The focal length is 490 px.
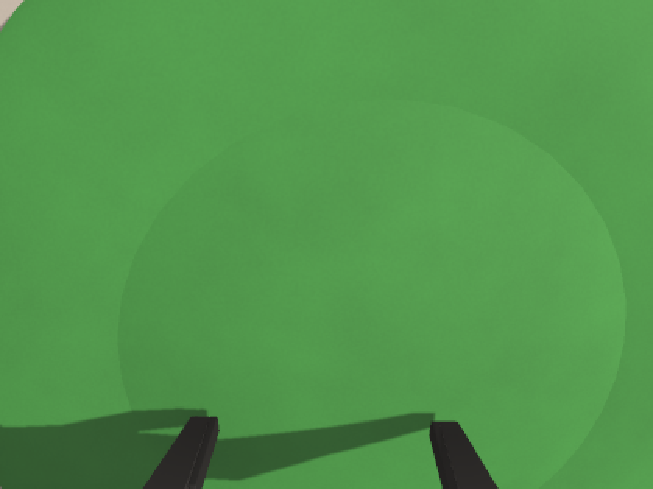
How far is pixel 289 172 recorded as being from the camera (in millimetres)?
115

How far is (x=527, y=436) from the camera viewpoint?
0.139 meters

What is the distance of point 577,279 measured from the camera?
0.123 meters

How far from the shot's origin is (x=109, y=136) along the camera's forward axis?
0.344 ft

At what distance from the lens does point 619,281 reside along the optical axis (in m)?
0.124

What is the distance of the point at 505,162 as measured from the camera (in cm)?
11.4

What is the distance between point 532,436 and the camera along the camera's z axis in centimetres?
13.9

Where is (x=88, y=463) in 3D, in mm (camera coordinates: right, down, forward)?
(-78, 70, 133)

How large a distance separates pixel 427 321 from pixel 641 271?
0.066m

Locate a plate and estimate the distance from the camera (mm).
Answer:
[356,253], 121 mm

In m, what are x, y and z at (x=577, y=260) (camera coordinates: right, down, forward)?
(0.069, 0.003, 0.122)

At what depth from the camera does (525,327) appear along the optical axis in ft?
0.418
